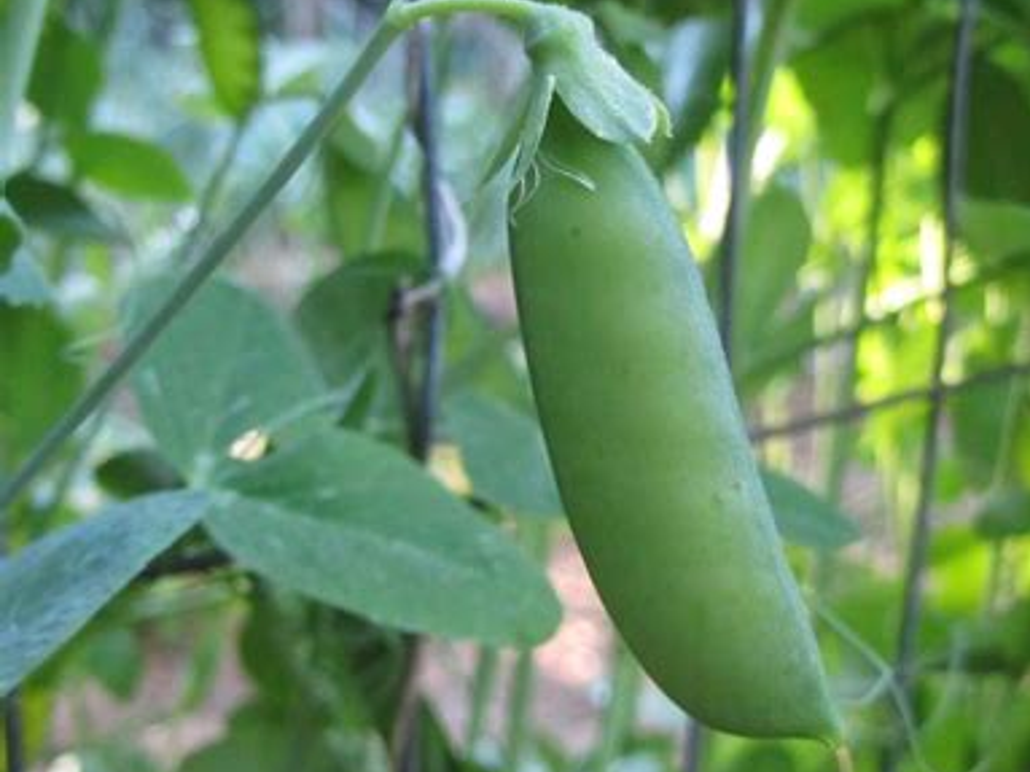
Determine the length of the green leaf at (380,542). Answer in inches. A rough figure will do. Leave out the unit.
2

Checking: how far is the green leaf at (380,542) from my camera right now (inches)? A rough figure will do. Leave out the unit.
12

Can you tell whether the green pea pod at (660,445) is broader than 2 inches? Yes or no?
No

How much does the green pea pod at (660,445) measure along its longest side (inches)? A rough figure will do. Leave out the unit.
3

